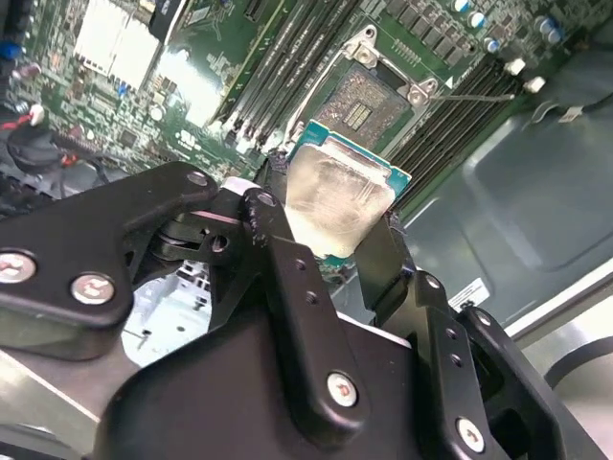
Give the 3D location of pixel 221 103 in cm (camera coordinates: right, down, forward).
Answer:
(-5.9, -8.9, 27.0)

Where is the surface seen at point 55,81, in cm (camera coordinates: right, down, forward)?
(-17.5, -10.2, 26.3)

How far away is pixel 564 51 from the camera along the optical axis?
24.8cm

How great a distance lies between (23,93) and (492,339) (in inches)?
12.86

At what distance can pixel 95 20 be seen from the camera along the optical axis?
0.766ft

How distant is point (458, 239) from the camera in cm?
26.1

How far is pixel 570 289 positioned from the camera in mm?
170

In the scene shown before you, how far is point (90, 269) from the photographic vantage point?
0.063 meters

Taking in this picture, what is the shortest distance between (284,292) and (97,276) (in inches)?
1.34

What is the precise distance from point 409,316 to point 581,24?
0.251 meters

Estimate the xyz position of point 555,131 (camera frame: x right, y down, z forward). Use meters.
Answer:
(0.159, -0.061, 0.239)

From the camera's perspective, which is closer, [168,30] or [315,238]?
[315,238]

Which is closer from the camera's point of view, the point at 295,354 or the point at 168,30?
the point at 295,354

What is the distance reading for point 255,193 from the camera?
11.7cm

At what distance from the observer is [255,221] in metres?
0.101

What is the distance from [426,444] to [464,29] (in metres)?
0.254

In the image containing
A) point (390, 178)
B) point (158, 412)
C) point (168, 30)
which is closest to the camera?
point (158, 412)

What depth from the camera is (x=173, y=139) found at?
28.7 centimetres

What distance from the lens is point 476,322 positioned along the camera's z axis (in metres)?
0.108

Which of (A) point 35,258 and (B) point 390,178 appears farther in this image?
(B) point 390,178

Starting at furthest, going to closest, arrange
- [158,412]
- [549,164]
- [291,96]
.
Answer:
[291,96] → [549,164] → [158,412]

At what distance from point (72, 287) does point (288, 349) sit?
0.121 feet
